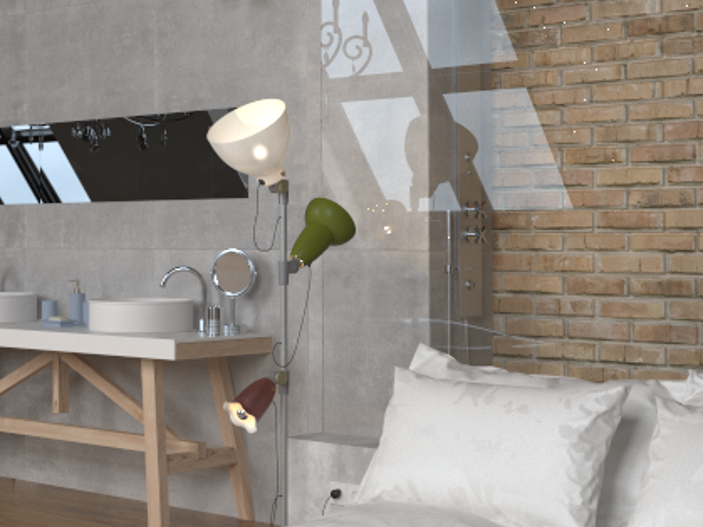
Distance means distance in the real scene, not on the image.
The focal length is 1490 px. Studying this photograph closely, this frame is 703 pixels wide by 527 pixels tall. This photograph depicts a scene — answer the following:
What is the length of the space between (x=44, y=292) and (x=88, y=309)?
0.57m

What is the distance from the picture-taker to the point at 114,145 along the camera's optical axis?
21.6 ft

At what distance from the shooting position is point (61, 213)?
6.83 metres

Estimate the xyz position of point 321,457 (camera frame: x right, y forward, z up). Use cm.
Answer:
(-10, 481, -62)

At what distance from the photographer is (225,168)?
618 centimetres

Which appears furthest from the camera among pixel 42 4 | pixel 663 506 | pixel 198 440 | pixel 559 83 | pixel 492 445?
pixel 42 4

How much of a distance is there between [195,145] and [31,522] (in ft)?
5.59

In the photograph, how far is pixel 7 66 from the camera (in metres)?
7.06

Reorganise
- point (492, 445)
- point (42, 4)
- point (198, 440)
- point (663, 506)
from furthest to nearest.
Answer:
point (42, 4) → point (198, 440) → point (492, 445) → point (663, 506)

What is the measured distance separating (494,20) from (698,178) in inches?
32.4

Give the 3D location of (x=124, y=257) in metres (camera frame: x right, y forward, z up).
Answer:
(-1.01, 6.56, 0.02)

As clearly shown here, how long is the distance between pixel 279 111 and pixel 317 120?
125cm

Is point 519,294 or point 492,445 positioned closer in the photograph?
point 492,445

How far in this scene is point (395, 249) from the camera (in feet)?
16.0

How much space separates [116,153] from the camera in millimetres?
6583

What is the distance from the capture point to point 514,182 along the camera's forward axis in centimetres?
461

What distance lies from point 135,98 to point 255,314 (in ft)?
3.86

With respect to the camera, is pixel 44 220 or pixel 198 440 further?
pixel 44 220

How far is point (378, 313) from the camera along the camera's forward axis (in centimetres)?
493

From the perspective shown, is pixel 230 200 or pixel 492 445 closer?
pixel 492 445

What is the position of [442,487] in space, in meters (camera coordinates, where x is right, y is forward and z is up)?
(0.23, 4.01, -0.59)

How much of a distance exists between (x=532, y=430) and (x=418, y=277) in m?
1.02

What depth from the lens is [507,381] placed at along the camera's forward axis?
4267mm
